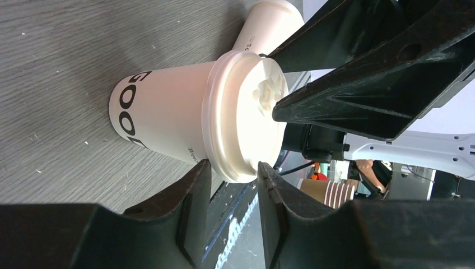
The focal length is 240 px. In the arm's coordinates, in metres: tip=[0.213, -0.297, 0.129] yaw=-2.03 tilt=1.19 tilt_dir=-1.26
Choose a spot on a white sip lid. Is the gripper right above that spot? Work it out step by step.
White sip lid: pixel (243, 134)
Spot straight below the gripper: (173, 155)
Error right in the image: about -0.005 m (as if seen from straight overhead; perspective puts the point's pixel right of the landing spot)
Error up in the image: about 0.021 m
Image right, in the arm's axes = (cos(yaw), sin(yaw)) = (cos(-2.03), sin(-2.03)) = (-0.443, -0.896)
Image up, in the arm's axes = (-sin(yaw), cos(yaw)) = (0.896, -0.443)
Move = error right * image right + error up * image up = -0.005 * (-0.443, -0.896) + 0.021 * (0.896, -0.443) = (0.021, -0.005) m
Goal = tip + move = (0.213, -0.297) + (0.021, -0.005) = (0.234, -0.302) m
Length of the move = sqrt(0.021^2 + (-0.005)^2) = 0.022 m
Lined up (within 0.02 m)? 0.022 >= 0.02, so no
